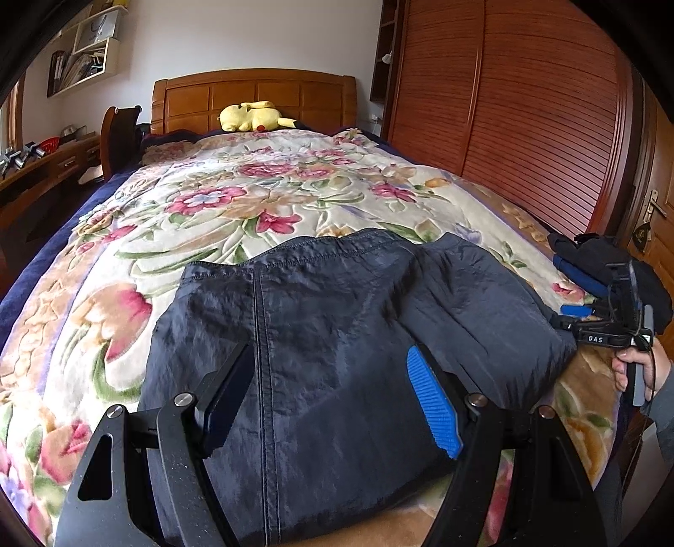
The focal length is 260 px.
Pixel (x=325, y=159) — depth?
roughly 0.965 m
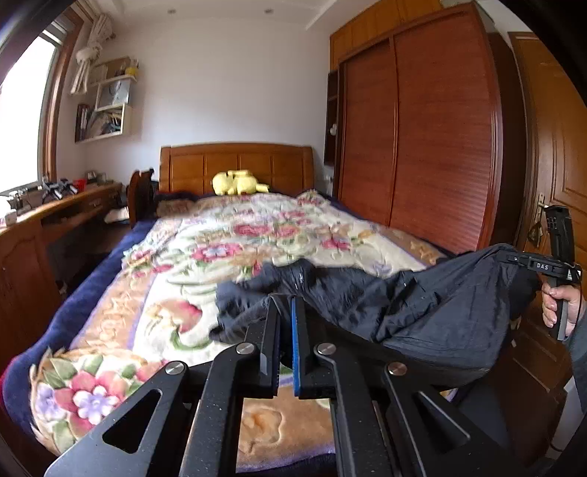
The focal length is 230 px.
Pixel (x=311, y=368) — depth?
roughly 0.068 m
